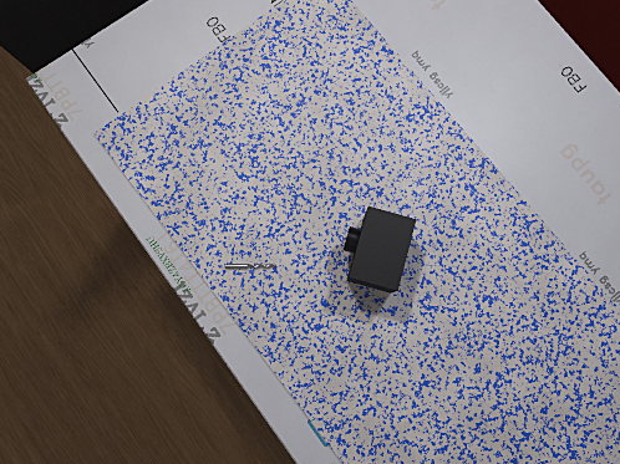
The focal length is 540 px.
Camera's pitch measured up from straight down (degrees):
9
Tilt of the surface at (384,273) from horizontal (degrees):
0
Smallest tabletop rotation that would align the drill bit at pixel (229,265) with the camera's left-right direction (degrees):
1
